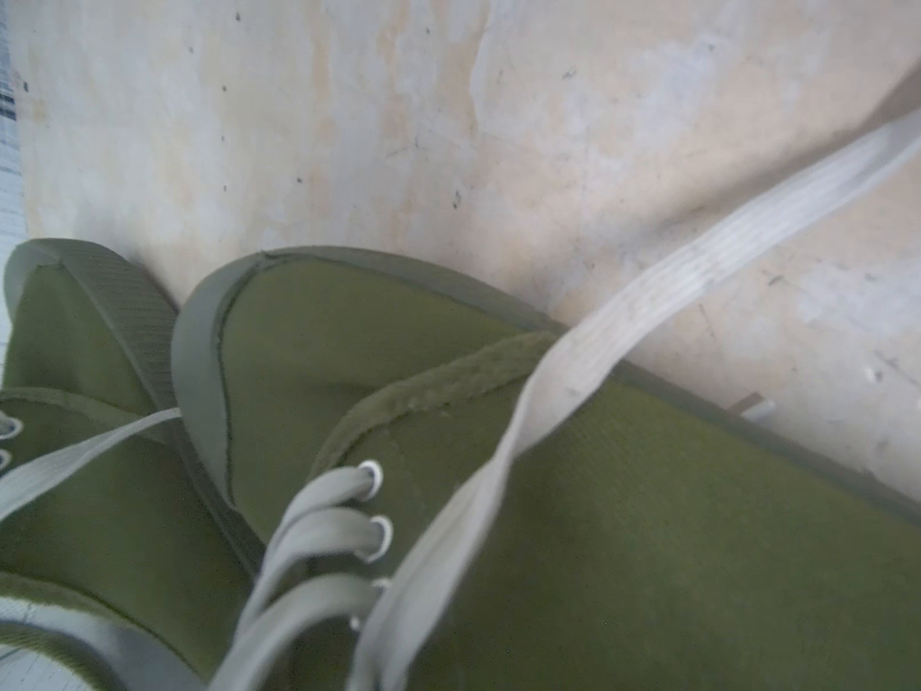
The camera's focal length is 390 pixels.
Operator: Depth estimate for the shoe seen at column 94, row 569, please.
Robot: About 12.8 centimetres
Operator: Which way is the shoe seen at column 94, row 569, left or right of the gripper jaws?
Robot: Left
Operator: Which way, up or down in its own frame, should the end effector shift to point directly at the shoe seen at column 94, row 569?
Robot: Down
